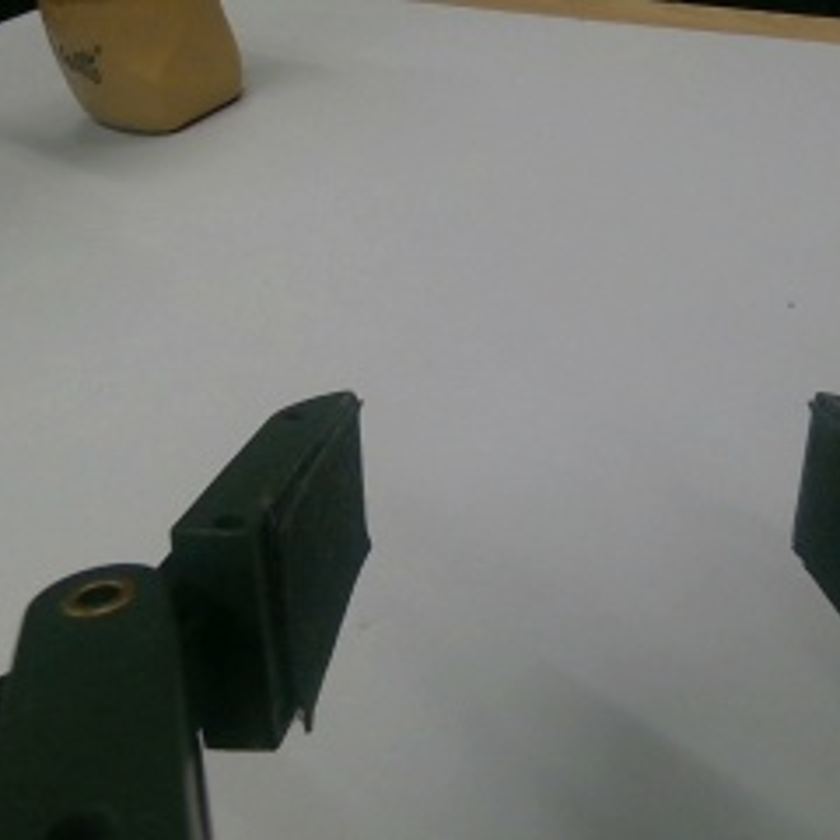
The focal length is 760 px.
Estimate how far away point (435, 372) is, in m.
0.204
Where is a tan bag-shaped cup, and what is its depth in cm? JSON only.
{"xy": [145, 50], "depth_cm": 32.5}
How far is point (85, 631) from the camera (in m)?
0.063
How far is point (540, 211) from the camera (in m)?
0.258
